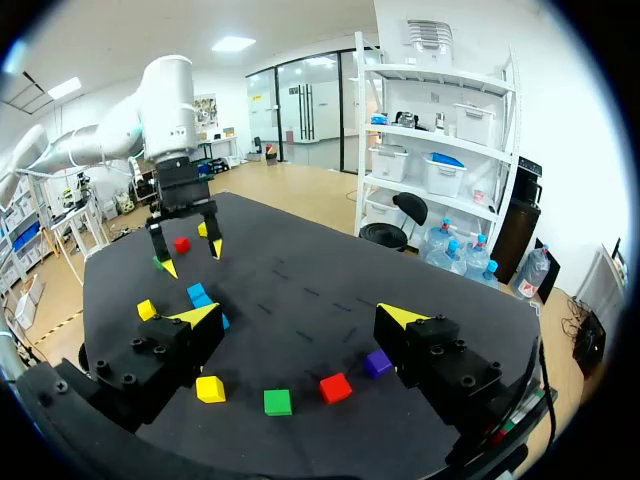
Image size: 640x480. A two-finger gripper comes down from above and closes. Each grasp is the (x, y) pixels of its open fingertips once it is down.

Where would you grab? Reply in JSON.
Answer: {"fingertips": [[314, 399], [352, 383]]}

